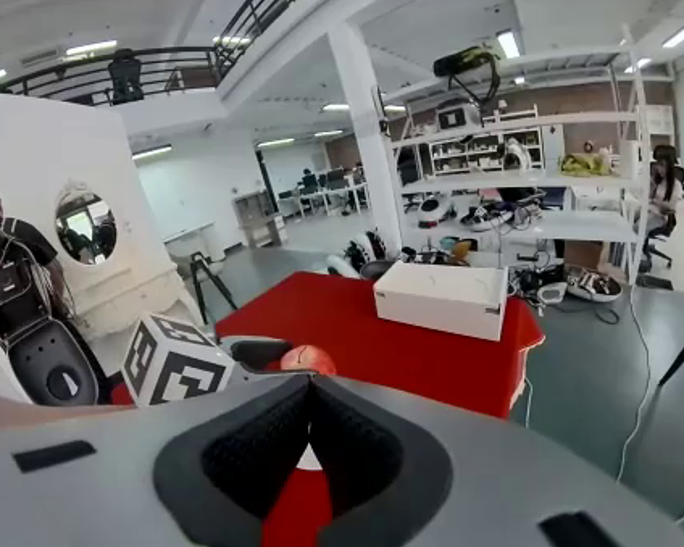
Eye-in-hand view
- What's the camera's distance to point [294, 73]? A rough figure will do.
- 8 ft
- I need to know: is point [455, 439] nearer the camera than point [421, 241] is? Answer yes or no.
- yes
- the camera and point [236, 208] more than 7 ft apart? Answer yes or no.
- yes
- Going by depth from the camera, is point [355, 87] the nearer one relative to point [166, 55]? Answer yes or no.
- yes
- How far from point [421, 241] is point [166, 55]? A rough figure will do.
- 15 ft
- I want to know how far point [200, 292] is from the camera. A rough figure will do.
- 8 ft
